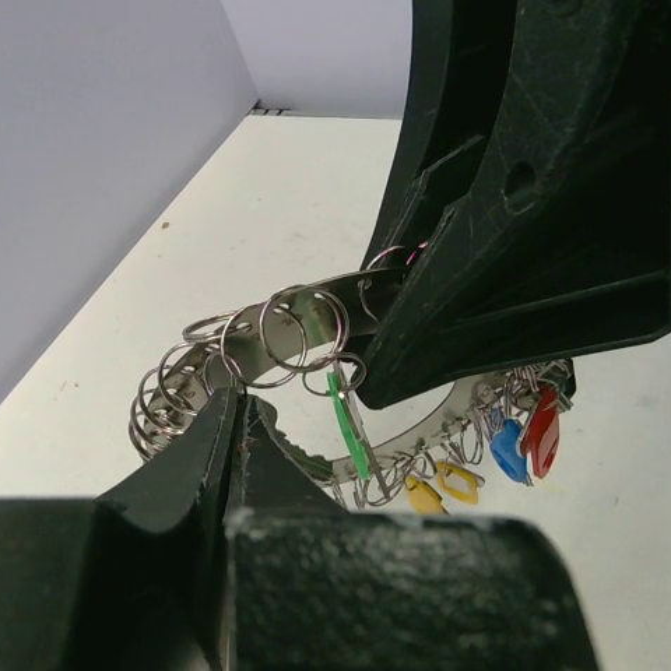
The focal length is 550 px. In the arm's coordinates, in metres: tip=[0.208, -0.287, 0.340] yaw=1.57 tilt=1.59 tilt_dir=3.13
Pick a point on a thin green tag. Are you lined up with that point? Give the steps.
Thin green tag: pixel (359, 455)
Spot straight below the gripper: (414, 649)
Error right in the picture: about 0.023 m (as if seen from straight overhead; perspective puts the point's pixel left of the landing spot)
Error up in the picture: about 0.007 m
Picture right, in the arm's axes = (cos(yaw), sin(yaw)) = (cos(1.57), sin(1.57)) = (0.001, 1.000)
Picture up, in the arm's axes = (-sin(yaw), cos(yaw)) = (-1.000, 0.001)
Move = error right * picture right + error up * picture up = 0.023 * (0.001, 1.000) + 0.007 * (-1.000, 0.001) = (-0.007, 0.023) m
New position = tip + move = (0.208, -0.287) + (-0.007, 0.023) = (0.201, -0.264) m
Distance to move = sqrt((-0.007)^2 + 0.023^2) = 0.024 m
Lined up (within 0.02 m)? 0.024 >= 0.02, so no
